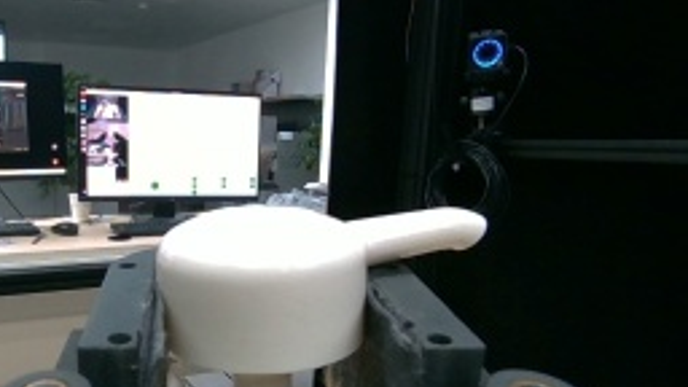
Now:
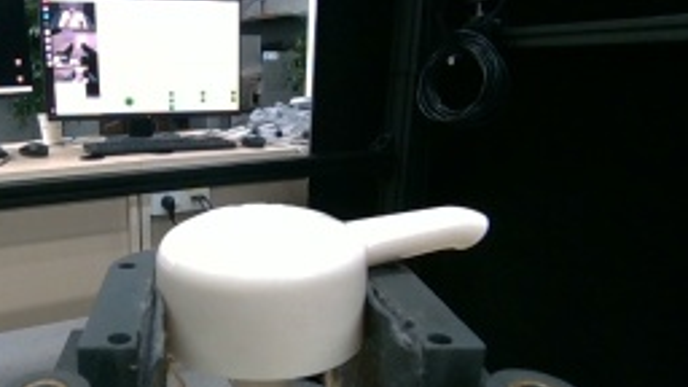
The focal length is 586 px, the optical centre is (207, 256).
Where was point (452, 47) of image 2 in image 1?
[457, 154]
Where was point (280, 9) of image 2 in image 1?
[295, 92]
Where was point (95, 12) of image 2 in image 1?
[128, 104]
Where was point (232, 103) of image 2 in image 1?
[251, 189]
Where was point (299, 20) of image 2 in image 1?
[313, 104]
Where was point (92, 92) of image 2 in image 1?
[121, 176]
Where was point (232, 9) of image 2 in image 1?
[254, 104]
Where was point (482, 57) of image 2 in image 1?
[484, 165]
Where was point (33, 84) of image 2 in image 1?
[66, 166]
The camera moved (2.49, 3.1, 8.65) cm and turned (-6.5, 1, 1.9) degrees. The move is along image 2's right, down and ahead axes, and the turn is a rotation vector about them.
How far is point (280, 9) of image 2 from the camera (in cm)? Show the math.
Match in image 1: (295, 92)
Lens distortion: small
Corrected for the turn = (295, 92) rotated by (6.5, -1, -1.9) degrees = (281, 15)
Disparity in y = 15 - 9 = 6 px, too small to triangulate
Depth ≈ 552.7 cm
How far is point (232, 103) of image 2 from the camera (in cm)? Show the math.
Match in image 1: (251, 189)
Lens distortion: small
Corrected for the turn = (251, 189) rotated by (6.5, -1, -1.9) degrees = (238, 119)
Disparity in y = 119 - 103 = 16 px
Pixels from centre = 119 - 256 = -137 px
Depth = (focal length * move down - pixels from centre * move ahead) / disparity = (586 * 3.1 - (-137) * 8.65) / 16 = (1816.6 - (-1185.05)) / 16 = 3001.65 / 16 = 187.6 cm
